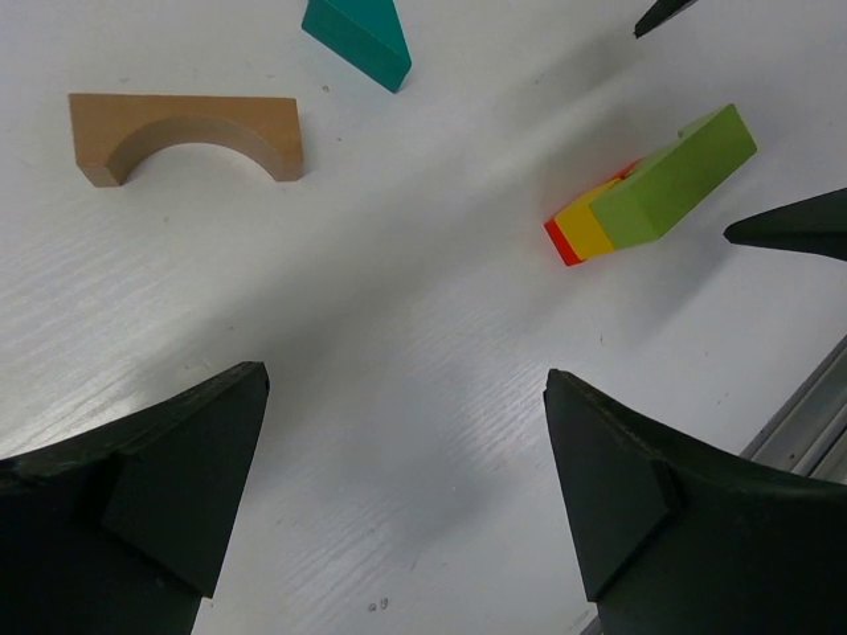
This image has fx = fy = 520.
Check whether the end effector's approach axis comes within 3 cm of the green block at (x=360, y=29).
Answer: no
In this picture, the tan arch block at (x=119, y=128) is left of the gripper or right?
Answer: My answer: left.
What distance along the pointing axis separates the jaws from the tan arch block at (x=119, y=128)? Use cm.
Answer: Around 7.8 cm forward.
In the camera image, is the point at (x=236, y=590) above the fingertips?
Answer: No.
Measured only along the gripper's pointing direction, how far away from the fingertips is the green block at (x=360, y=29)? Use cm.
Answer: I'd say 14.1 cm.
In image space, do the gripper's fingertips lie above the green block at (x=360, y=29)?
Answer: No.
